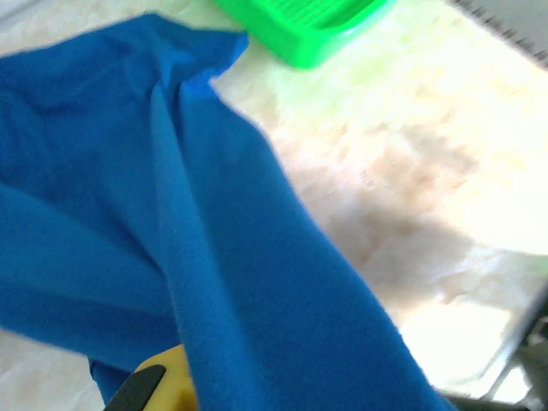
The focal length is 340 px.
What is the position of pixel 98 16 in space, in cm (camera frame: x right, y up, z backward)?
(-23.5, 26.4, -45.9)

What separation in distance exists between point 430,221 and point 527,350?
23.2 centimetres

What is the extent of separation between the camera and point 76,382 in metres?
0.317

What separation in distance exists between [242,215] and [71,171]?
0.212 m

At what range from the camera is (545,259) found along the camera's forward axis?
38.0 cm

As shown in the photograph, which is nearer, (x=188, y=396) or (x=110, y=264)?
(x=188, y=396)

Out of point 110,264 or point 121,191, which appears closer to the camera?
point 110,264

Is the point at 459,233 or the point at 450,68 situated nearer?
the point at 459,233

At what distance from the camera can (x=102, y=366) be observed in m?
0.294

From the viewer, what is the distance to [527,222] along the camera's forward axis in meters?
0.394

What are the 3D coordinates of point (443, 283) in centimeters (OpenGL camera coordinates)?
(19.2, -8.2, -36.5)

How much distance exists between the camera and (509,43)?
0.488 m

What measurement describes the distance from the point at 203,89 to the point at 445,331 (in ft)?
1.262

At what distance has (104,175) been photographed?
1.190 feet

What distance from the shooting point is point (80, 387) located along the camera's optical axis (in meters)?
0.316

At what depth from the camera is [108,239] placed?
12.94 inches

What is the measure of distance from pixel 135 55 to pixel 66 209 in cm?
20.4

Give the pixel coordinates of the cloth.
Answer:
(257, 257)

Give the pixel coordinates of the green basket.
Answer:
[300, 21]
